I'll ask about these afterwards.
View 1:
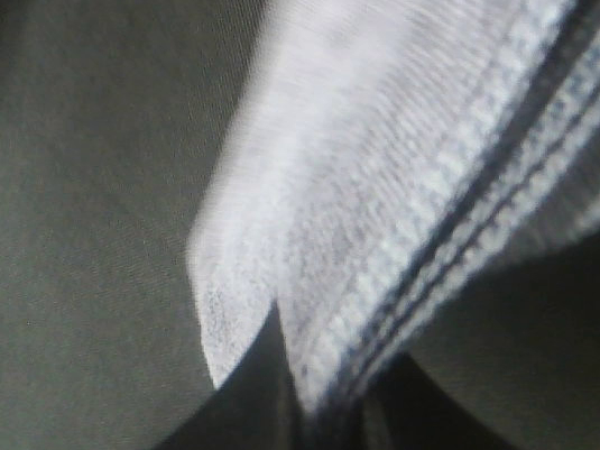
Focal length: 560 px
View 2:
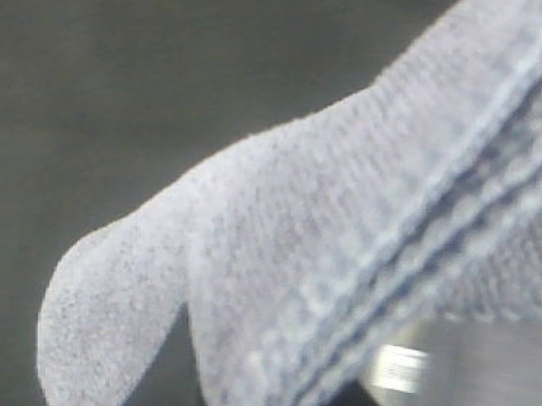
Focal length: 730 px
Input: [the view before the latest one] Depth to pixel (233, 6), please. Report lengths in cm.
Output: Approximately 24 cm.
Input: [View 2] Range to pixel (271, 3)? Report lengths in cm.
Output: The camera is 57 cm from pixel (271, 3).
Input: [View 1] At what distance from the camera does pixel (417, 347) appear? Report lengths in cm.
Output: 21 cm, roughly.
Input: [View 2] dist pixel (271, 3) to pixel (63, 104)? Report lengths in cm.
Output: About 18 cm.
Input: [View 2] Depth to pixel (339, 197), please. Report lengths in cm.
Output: Pixel (339, 197) sits about 9 cm away.
